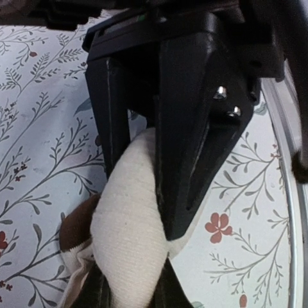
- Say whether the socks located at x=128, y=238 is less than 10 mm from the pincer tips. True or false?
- False.
